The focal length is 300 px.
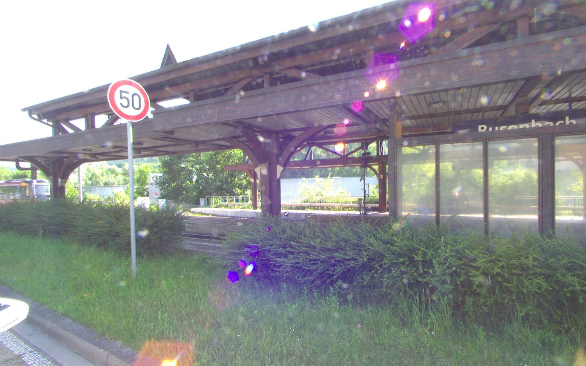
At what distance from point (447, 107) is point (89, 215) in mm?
7783

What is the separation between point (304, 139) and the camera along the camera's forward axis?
6.80 meters

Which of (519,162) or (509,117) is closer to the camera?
(519,162)

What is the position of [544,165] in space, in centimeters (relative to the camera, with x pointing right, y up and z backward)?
(313, 27, -372)

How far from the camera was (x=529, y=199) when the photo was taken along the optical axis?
3.83m

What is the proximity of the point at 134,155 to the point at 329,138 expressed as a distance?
8.02 meters

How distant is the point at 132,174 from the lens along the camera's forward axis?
72115 mm

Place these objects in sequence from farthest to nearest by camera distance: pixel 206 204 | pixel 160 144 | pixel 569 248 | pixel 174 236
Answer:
pixel 206 204, pixel 160 144, pixel 174 236, pixel 569 248

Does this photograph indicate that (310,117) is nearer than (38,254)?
Yes

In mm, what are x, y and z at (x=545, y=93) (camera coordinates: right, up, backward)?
(3567, 1297, -4242)

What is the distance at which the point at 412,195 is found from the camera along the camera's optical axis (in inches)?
177

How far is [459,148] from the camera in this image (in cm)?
419

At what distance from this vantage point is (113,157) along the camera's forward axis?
11.9 meters

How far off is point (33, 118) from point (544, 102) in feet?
49.6

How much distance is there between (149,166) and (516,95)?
7289 cm

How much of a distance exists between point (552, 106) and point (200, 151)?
9.07m

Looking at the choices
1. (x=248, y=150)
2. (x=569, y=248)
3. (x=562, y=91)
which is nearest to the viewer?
(x=569, y=248)

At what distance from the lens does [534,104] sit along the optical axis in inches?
189

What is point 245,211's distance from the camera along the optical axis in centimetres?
2276

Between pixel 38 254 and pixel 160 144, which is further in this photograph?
pixel 160 144

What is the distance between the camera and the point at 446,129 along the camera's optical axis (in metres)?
6.69

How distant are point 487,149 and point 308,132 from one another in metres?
3.63

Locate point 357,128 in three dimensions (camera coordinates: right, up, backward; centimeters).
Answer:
(148, 133, -688)
